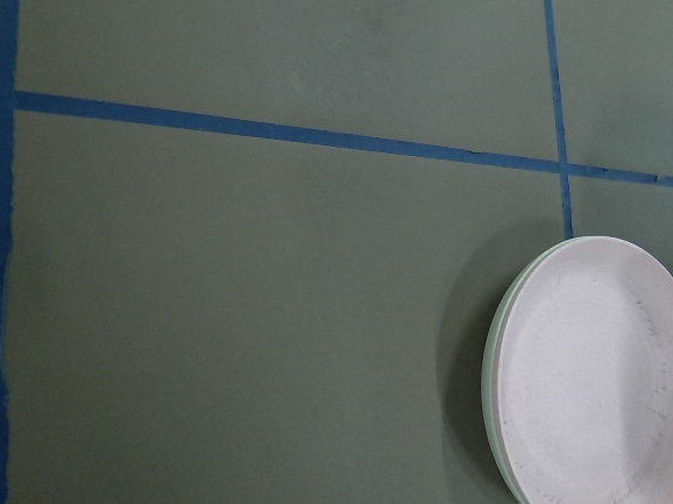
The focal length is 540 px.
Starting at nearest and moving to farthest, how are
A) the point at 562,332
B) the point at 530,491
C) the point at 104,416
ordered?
1. the point at 104,416
2. the point at 530,491
3. the point at 562,332

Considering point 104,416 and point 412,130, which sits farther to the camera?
point 412,130

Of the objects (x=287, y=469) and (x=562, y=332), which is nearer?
(x=287, y=469)

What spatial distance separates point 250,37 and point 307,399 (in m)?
0.227

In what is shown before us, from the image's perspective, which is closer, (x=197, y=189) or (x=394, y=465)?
(x=197, y=189)

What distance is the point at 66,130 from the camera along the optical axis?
0.942 feet

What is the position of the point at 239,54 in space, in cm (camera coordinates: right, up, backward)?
(-6.0, 12.2, -33.5)

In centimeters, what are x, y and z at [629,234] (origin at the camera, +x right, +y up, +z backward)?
(26.1, 1.6, -48.2)

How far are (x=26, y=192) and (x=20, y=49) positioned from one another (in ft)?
0.248

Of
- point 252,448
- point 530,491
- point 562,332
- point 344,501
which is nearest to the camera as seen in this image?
point 252,448

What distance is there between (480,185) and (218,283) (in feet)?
0.700

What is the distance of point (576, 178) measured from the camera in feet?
1.507

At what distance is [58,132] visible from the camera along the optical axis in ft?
0.936

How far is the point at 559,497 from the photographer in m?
0.387

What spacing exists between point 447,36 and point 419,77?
0.152 feet

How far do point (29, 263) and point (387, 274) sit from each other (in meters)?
0.210

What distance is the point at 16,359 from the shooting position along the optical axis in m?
0.265

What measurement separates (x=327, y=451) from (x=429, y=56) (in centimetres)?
28.6

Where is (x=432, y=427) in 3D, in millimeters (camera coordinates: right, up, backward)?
(65, -119, -366)

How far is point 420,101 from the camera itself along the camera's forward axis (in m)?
0.394

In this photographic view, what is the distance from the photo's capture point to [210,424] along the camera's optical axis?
0.992ft

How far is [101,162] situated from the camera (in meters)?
0.293

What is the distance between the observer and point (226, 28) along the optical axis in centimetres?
33.4
